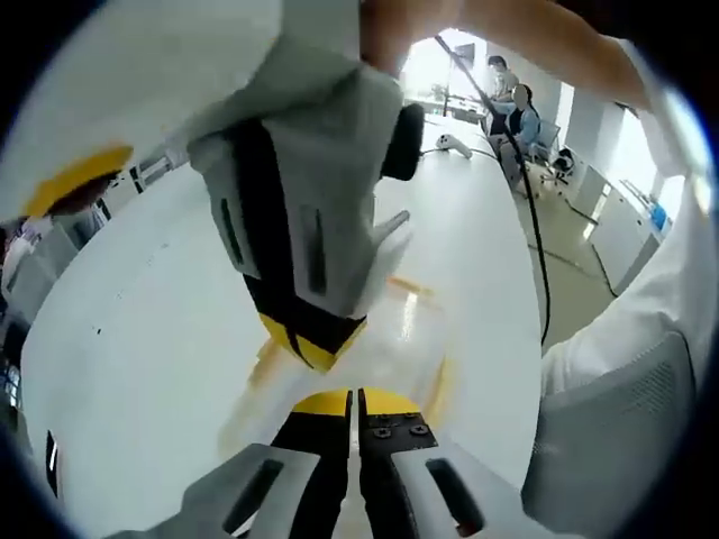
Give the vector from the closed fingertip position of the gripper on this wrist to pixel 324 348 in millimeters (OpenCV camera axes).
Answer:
(-10, -23, -35)

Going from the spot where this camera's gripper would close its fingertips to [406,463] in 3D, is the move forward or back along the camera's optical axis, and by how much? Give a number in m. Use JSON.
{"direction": "back", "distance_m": 0.074}

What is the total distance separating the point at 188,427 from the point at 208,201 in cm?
47.1

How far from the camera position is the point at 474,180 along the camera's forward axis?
0.505m

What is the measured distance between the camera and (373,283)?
0.060 metres

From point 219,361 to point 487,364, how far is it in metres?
0.274

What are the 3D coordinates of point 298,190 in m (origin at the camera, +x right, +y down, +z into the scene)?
(-0.013, -0.020, 0.050)

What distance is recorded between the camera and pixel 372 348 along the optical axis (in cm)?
22.2

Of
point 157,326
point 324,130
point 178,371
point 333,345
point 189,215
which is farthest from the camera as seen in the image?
point 189,215

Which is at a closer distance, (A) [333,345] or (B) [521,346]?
(A) [333,345]

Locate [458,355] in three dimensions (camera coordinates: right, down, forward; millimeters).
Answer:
(101, 77, 213)

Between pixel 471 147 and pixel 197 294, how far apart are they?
97.0cm

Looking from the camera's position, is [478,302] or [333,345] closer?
[333,345]

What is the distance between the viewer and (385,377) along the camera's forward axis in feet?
0.663

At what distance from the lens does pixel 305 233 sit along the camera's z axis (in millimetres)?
58

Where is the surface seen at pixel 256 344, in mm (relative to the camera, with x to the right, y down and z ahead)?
(-103, 67, 223)

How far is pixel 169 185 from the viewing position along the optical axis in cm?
58.0

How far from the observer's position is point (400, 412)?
3.21 inches

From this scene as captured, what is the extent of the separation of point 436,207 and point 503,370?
30.2 cm

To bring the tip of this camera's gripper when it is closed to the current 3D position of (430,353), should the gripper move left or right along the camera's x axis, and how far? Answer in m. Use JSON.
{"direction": "right", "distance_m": 0.075}

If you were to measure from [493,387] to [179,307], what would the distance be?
0.382 m

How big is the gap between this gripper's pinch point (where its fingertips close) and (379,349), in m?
0.102

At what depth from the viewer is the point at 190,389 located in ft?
0.595

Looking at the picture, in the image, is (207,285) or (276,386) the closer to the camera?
(276,386)

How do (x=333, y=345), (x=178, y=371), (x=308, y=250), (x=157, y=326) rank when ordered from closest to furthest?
(x=308, y=250)
(x=333, y=345)
(x=178, y=371)
(x=157, y=326)

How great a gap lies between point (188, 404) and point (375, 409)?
21.0 cm

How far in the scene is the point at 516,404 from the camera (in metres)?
0.170
